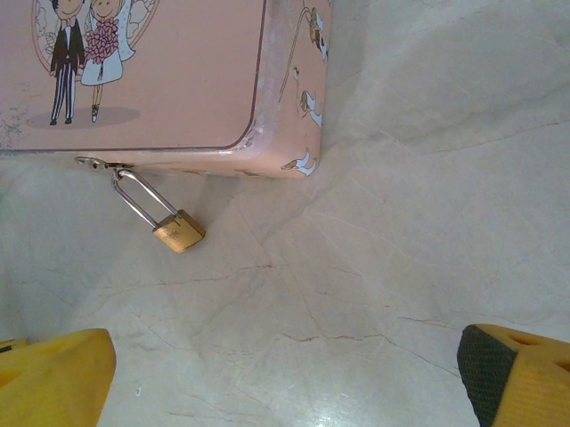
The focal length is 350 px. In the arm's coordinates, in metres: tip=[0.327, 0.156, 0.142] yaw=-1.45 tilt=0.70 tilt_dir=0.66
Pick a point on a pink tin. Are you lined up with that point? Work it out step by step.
Pink tin: pixel (151, 72)
Where the gripper would land if lowered vertically: (371, 297)
Offset right in the picture ≈ -0.093 m
Offset up in the picture ≈ 0.121 m
Picture right, in the arm's axes = (cos(yaw), sin(yaw)) = (cos(-1.45), sin(-1.45)) = (0.121, -0.993)
Picture up, in the arm's axes = (-sin(yaw), cos(yaw)) = (0.993, 0.121)
Move = offset right × picture right + offset up × picture up = -0.093 × (0.121, -0.993) + 0.121 × (0.993, 0.121) = (0.109, 0.107) m
Goal = tip + move = (0.327, 0.156) + (0.109, 0.107) = (0.436, 0.263) m
Length of the move = √(0.109² + 0.107²) = 0.153 m
Lined up (within 0.02 m)? 0.153 ≥ 0.02, so no
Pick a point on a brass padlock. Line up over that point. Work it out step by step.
Brass padlock: pixel (178, 229)
Where the gripper would land if lowered vertically: (371, 297)
Offset right in the picture ≈ -0.131 m
Offset up in the picture ≈ 0.045 m
Picture right, in the arm's axes = (cos(yaw), sin(yaw)) = (cos(-1.45), sin(-1.45)) = (0.121, -0.993)
Picture up, in the arm's axes = (-sin(yaw), cos(yaw)) = (0.993, 0.121)
Move = offset right × picture right + offset up × picture up = -0.131 × (0.121, -0.993) + 0.045 × (0.993, 0.121) = (0.029, 0.136) m
Goal = tip + move = (0.327, 0.156) + (0.029, 0.136) = (0.356, 0.292) m
Length of the move = √(0.029² + 0.136²) = 0.139 m
Lined up before the move (within 0.02 m)? 0.139 ≥ 0.02, so no
